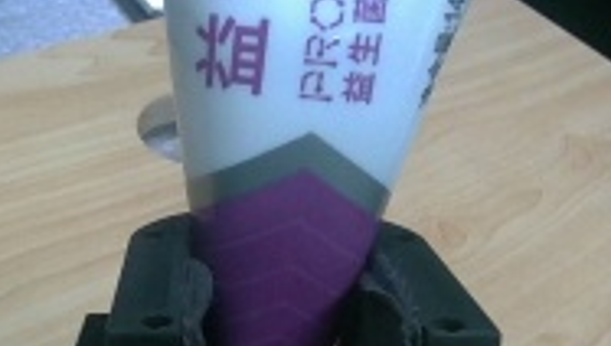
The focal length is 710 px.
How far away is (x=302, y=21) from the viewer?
0.267 ft

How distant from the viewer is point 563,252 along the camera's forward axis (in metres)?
0.32

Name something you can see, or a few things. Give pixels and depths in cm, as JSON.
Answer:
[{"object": "tube", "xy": [282, 109], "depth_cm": 8.4}]

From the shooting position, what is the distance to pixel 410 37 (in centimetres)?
8.4

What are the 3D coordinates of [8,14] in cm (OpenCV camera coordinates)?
(-59.9, -32.0, 139.4)

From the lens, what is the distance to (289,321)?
0.09m

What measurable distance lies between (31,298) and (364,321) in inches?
7.36

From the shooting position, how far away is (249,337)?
0.293 feet

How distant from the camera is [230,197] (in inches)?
3.43

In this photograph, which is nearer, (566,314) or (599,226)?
(566,314)

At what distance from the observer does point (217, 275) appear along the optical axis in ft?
0.30

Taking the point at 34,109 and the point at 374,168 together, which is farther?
the point at 34,109

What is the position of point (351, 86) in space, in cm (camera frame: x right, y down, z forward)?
(0.5, -1.0, 8.5)

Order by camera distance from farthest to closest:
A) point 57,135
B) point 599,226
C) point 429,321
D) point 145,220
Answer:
point 599,226 > point 57,135 > point 145,220 > point 429,321

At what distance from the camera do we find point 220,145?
0.09m

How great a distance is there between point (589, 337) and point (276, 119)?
9.39 inches

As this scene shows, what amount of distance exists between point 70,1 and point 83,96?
1.25m

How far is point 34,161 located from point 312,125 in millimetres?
238
